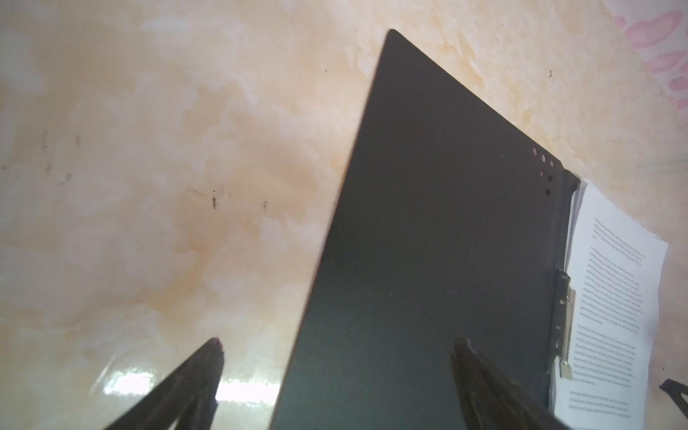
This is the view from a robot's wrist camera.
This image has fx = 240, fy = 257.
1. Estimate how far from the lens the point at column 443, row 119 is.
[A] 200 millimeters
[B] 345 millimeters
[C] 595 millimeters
A
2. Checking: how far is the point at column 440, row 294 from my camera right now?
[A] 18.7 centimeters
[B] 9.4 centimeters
A
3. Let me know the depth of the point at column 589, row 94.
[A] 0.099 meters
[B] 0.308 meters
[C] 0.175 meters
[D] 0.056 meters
B
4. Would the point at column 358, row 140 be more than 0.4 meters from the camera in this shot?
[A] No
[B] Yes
A
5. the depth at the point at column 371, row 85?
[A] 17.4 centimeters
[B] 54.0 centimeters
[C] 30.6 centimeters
A
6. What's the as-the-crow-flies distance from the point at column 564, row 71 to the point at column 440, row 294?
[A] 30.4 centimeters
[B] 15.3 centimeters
A
